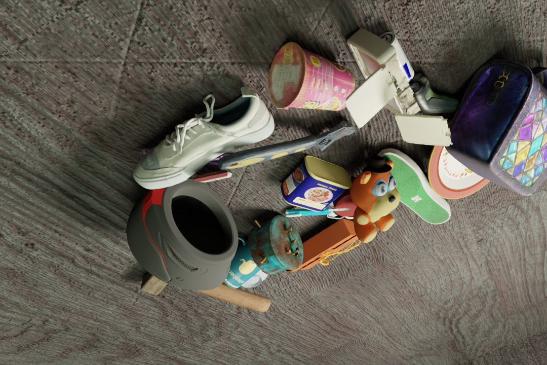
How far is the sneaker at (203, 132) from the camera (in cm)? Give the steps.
Opposite edges: (133, 174), (265, 104)
Physical span parallel to the image plane ≈ 23.7 cm
Span in pixels = √((265 − 133)² + (174 − 104)²) = 149 px
Focal length ≈ 460 px
Distance from the camera = focal length × physical span ÷ span in pixels = 460 × 23.7 ÷ 149 = 73.2 cm
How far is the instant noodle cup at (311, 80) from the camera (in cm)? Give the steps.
Opposite edges: (268, 78), (354, 78)
Physical span parallel to the image plane ≈ 13.3 cm
Span in pixels = 354 − 268 = 86 px
Distance from the camera = focal length × physical span ÷ span in pixels = 460 × 13.3 ÷ 86 = 71.1 cm
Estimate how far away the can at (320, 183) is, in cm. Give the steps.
Opposite edges: (334, 163), (297, 206)
Physical span parallel to the image plane ≈ 11.4 cm
Span in pixels = √((334 − 297)² + (206 − 163)²) = 57 px
Distance from the camera = focal length × physical span ÷ span in pixels = 460 × 11.4 ÷ 57 = 92.0 cm
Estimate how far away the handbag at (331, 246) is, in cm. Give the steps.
Opposite edges: (300, 266), (358, 239)
Physical span parallel to the image plane ≈ 15.3 cm
Span in pixels = √((358 − 300)² + (266 − 239)²) = 64 px
Distance from the camera = focal length × physical span ÷ span in pixels = 460 × 15.3 ÷ 64 = 110.0 cm
